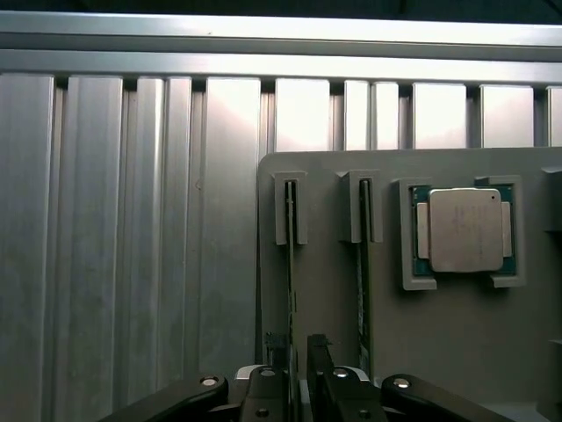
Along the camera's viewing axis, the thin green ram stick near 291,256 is 16.5 cm out.
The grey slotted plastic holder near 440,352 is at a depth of 18.7 cm.
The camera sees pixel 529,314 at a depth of 18.9 cm.
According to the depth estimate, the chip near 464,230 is 17.5 cm from the camera.
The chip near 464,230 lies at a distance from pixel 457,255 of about 1.3 cm.
